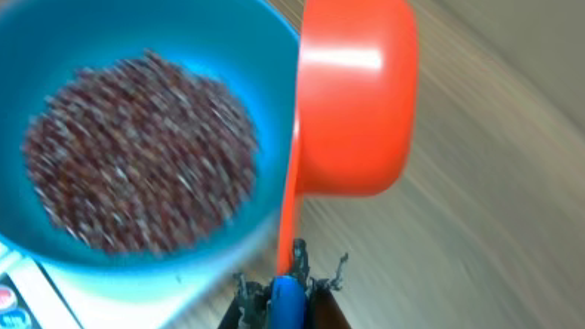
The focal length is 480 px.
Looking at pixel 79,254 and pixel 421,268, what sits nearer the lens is pixel 79,254.
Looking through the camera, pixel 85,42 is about two hundred seventy-two millimetres away.
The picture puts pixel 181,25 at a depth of two hundred eighty-one millimetres.
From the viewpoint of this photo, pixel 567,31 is three hundred fifty-eight millimetres away.
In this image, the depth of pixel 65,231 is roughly two hundred forty-two millimetres.
